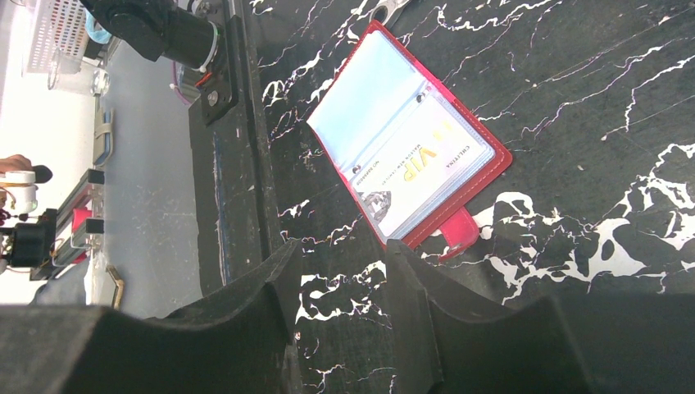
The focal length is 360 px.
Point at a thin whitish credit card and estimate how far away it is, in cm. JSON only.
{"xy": [433, 155], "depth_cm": 22.9}
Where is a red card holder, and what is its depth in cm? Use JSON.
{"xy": [450, 219], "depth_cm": 22.4}
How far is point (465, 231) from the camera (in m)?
0.217
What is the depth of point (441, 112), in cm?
22.9
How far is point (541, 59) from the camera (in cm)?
20.2
